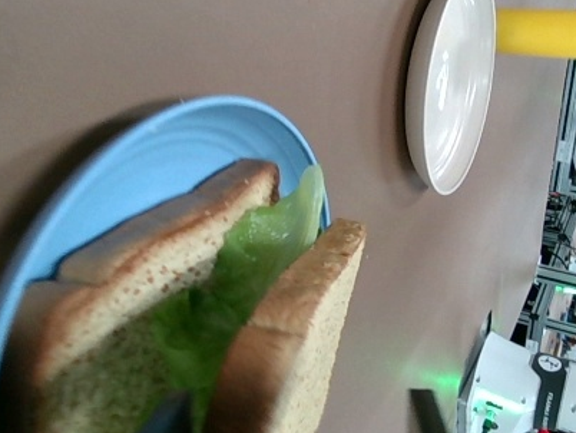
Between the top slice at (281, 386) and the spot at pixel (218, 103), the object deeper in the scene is the spot at pixel (218, 103).
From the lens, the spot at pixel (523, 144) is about 0.990 meters away.
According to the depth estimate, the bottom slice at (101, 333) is 0.190 meters from the camera.
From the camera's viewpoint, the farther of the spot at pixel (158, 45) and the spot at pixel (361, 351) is the spot at pixel (361, 351).
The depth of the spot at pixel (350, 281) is 0.221 meters.
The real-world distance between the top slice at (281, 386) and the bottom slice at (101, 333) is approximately 0.077 meters.
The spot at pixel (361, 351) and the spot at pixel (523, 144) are 0.683 meters apart.
